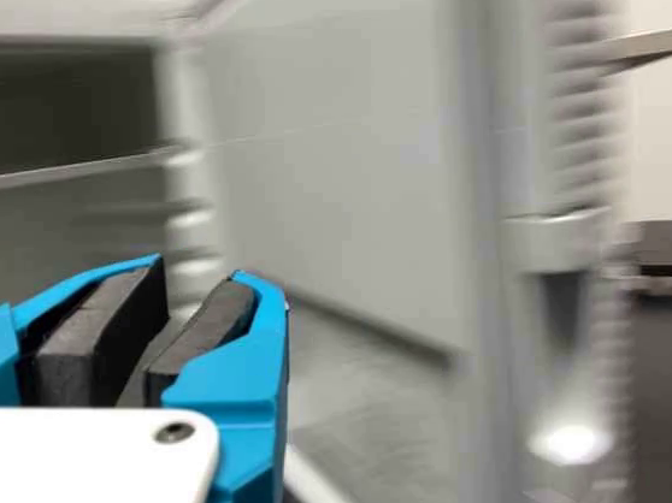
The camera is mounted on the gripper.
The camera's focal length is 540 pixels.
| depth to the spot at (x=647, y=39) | 45 centimetres |
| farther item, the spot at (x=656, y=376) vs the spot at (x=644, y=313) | The spot at (x=644, y=313) |
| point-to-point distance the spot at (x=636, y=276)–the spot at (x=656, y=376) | 18 centimetres |
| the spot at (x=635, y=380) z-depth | 37 centimetres |
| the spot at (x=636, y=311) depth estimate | 48 centimetres |
